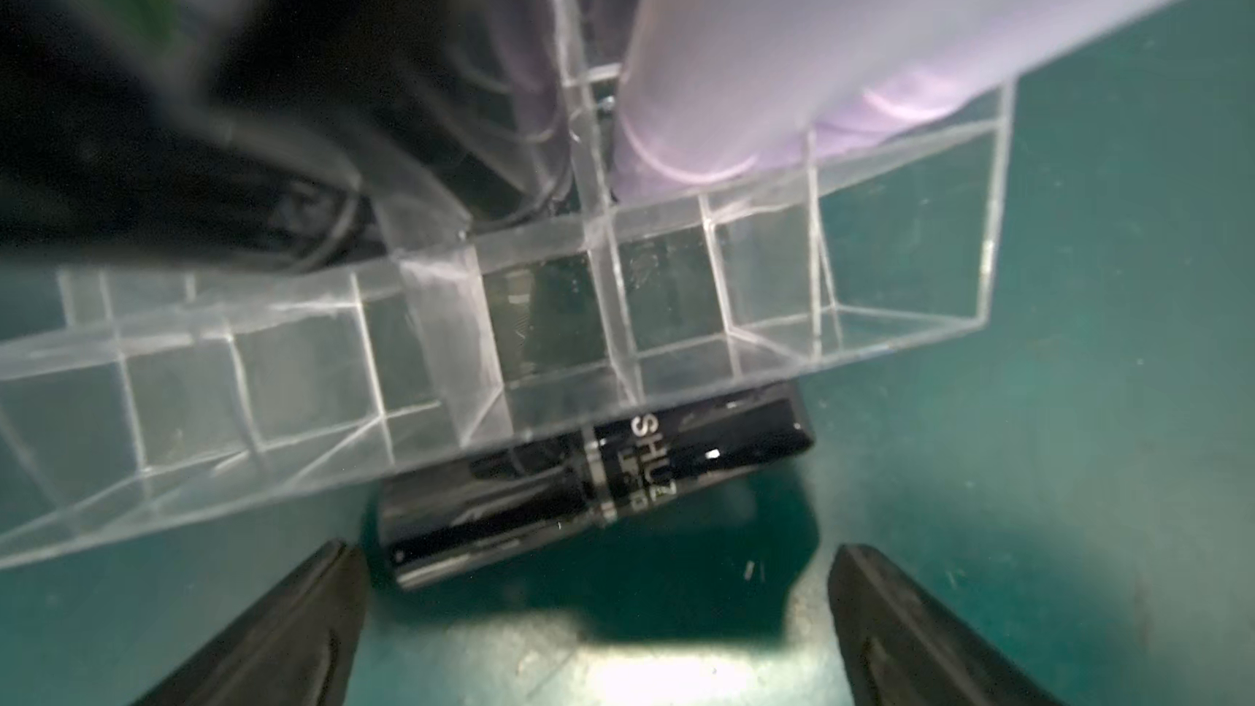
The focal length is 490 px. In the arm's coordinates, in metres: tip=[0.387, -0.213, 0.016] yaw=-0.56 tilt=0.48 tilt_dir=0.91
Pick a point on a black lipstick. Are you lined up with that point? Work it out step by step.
Black lipstick: at (588, 477)
Going straight down, the gripper lands at: (597, 558)
Offset right in the picture ≈ -0.003 m
Offset up in the picture ≈ 0.022 m
Picture right, in the arm's axes = (cos(yaw), sin(yaw)) = (cos(-0.56), sin(-0.56)) = (0.847, -0.531)
Picture up, in the arm's axes = (-sin(yaw), cos(yaw)) = (0.531, 0.847)
Move = offset right × picture right + offset up × picture up = -0.003 × (0.847, -0.531) + 0.022 × (0.531, 0.847) = (0.009, 0.020) m
Target = tip + move = (0.387, -0.213) + (0.009, 0.020) = (0.396, -0.193) m
Distance to move = √(0.009² + 0.020²) = 0.022 m
Lined up (within 0.02 m)? 0.022 ≥ 0.02, so no
